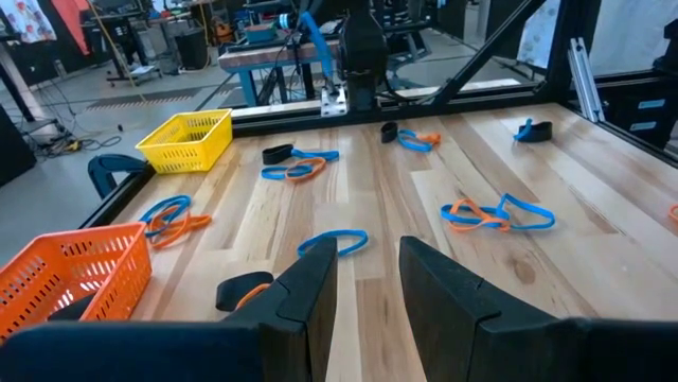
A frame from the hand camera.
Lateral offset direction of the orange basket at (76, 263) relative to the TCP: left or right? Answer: left
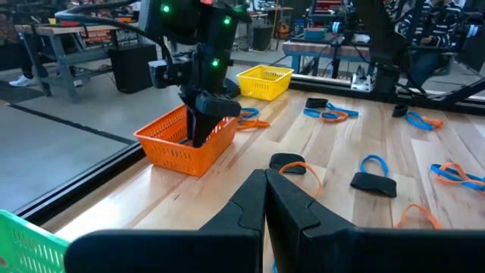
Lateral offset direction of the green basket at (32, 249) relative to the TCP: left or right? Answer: left
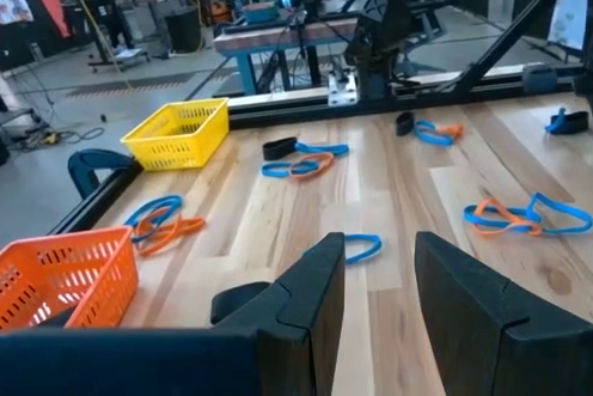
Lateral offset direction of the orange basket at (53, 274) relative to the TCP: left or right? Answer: left
